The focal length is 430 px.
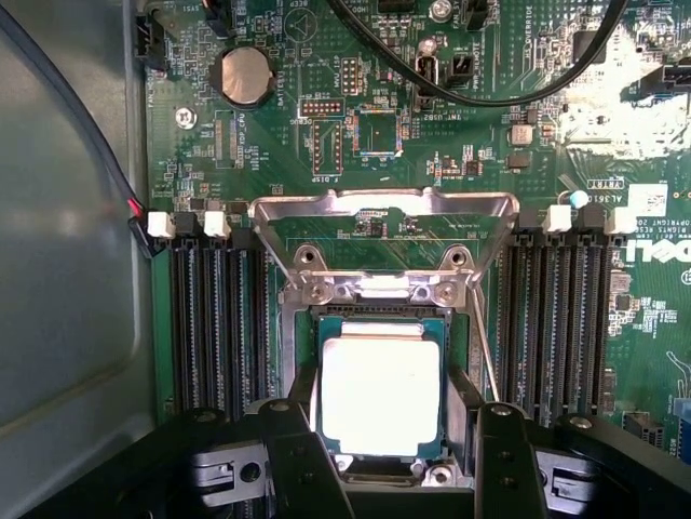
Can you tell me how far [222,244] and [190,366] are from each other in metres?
0.05

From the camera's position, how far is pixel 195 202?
0.17m

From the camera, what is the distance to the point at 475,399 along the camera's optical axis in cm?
12.0

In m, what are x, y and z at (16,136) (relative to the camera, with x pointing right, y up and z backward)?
(-0.085, 0.033, -0.109)

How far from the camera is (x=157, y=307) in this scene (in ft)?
0.55

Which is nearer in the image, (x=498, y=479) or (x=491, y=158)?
(x=498, y=479)

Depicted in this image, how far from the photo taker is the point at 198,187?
0.543ft

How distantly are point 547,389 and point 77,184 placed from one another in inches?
6.98

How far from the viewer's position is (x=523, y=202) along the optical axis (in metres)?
0.16

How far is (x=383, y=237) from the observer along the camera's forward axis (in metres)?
0.16

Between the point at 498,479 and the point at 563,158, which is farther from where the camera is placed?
the point at 563,158

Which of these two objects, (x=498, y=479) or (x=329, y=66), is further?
(x=329, y=66)

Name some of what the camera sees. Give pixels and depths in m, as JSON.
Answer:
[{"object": "cpu", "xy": [380, 395], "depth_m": 0.151}, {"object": "square socket", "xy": [445, 315], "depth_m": 0.156}, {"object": "coin battery", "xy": [245, 76], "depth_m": 0.155}, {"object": "green motherboard", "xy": [271, 151], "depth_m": 0.162}]

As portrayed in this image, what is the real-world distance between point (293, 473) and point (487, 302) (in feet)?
0.35

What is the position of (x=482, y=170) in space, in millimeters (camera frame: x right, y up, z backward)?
(50, 35, -156)

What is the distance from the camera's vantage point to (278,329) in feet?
0.55

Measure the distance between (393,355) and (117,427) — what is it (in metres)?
0.10

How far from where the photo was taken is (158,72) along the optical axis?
0.16 metres
